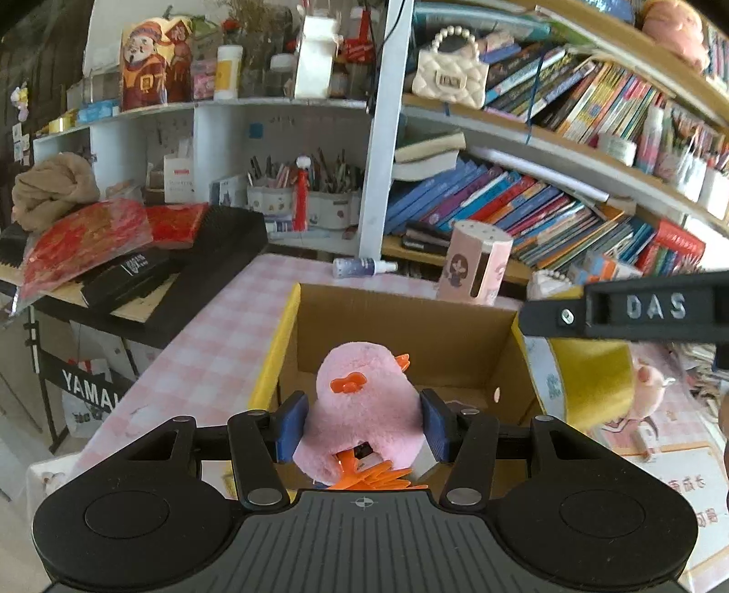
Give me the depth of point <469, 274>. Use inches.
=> 16.2in from the camera.
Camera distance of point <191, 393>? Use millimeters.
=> That's 335mm.
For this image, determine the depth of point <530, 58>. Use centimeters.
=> About 43.8cm from the camera.
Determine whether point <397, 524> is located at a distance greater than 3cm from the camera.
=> yes
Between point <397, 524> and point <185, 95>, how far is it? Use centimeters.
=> That's roughly 89.0cm.
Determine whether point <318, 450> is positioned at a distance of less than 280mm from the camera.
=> yes
